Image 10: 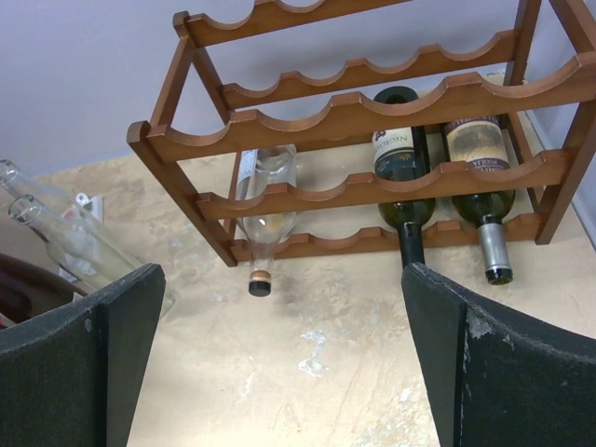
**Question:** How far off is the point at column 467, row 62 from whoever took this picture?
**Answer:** 53.5 cm

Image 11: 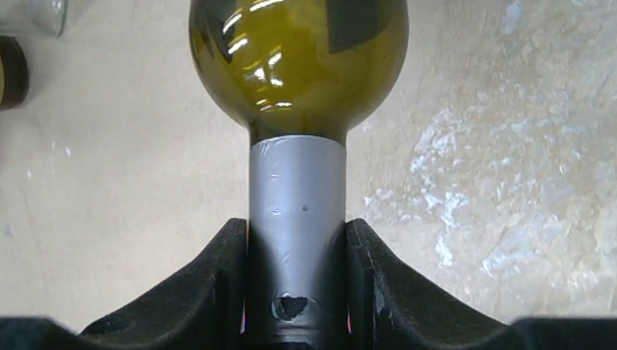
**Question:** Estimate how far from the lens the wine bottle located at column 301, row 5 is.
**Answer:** 13.8 cm

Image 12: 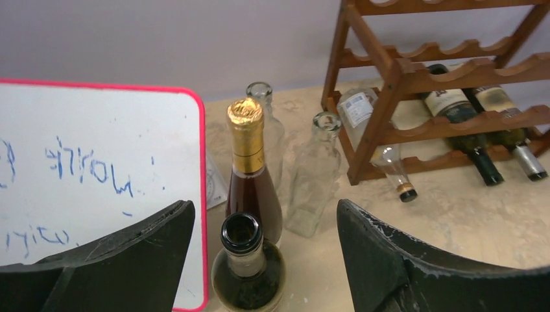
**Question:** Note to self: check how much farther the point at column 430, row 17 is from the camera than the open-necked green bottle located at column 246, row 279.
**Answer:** 39.3 cm

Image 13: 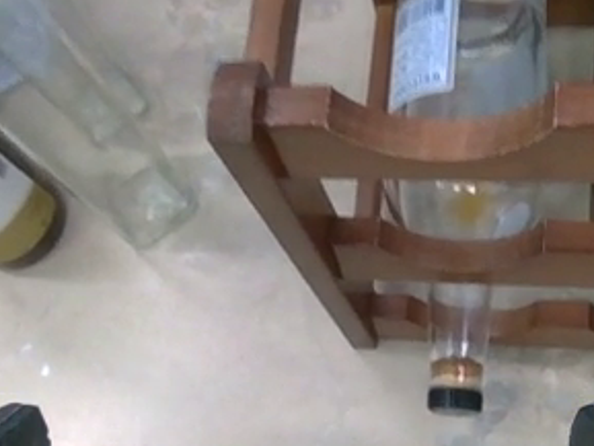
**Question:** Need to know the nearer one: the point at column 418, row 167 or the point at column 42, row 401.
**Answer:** the point at column 418, row 167

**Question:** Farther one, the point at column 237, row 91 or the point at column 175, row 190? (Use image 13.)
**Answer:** the point at column 175, row 190

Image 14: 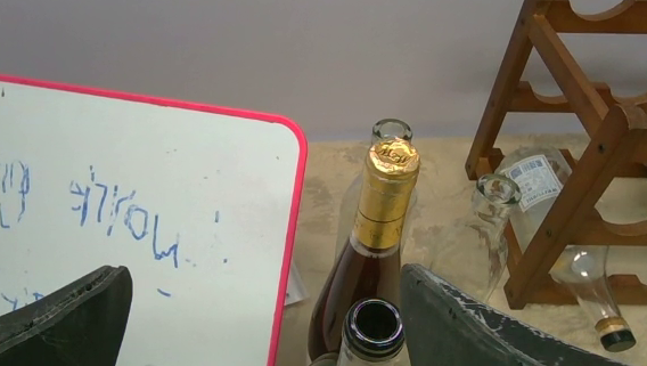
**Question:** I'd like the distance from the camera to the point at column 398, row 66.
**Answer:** 67.8 cm

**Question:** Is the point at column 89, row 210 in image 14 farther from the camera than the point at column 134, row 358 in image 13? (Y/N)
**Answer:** N

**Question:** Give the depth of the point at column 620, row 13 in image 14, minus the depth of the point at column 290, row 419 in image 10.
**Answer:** 7.7 cm

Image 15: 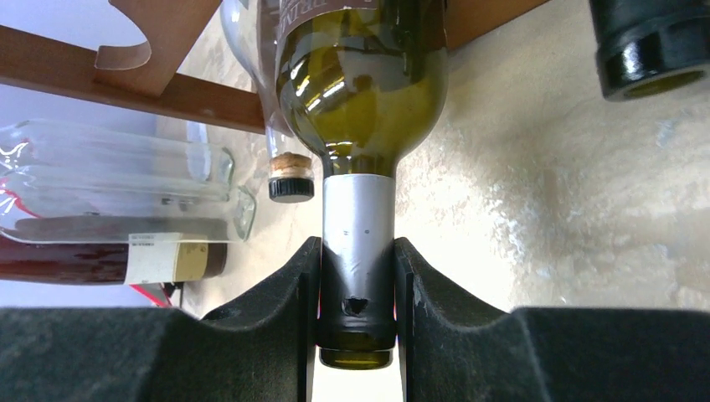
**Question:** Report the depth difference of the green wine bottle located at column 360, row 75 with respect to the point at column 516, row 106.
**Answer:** -4.5 cm

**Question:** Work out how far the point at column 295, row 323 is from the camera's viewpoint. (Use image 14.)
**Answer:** 53.9 cm

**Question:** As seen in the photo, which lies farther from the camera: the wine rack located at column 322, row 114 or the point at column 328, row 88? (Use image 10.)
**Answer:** the point at column 328, row 88

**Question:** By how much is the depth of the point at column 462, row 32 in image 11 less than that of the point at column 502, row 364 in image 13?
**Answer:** 24.4 cm

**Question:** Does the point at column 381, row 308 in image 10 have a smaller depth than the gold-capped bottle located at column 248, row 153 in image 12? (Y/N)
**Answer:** N

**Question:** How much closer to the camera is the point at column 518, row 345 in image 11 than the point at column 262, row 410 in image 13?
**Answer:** 49.2 cm

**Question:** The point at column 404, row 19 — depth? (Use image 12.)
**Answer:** 62.1 cm

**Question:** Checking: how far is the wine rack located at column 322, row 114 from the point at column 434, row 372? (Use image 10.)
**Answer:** 28.4 cm

